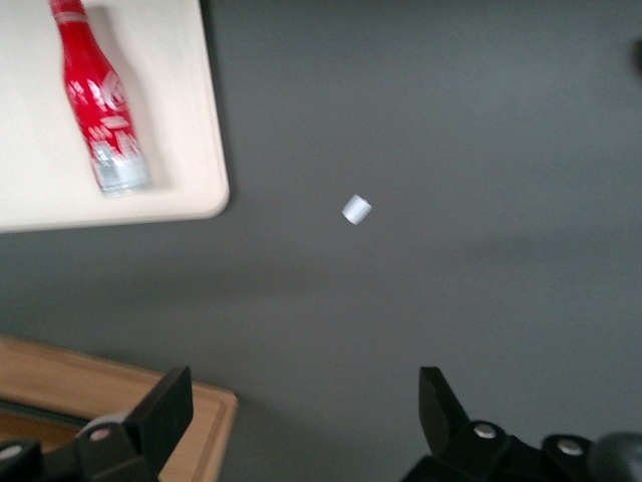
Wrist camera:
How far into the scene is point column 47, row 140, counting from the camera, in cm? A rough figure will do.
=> 43
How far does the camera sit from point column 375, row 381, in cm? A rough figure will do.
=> 54
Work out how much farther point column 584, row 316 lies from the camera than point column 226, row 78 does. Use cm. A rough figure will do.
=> 10
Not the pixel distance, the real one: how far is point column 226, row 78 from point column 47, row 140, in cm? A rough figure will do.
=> 22
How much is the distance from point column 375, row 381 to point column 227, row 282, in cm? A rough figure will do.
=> 25
